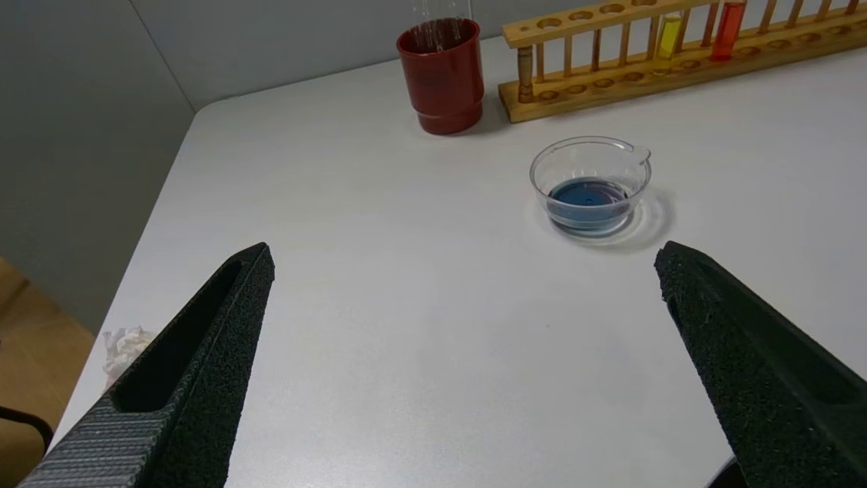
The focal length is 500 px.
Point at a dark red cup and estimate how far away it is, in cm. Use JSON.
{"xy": [442, 71], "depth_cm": 45.9}
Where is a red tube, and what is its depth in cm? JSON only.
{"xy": [726, 35], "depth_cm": 46.8}
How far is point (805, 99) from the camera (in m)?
0.441
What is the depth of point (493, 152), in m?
0.475
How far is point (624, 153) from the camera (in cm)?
39.9
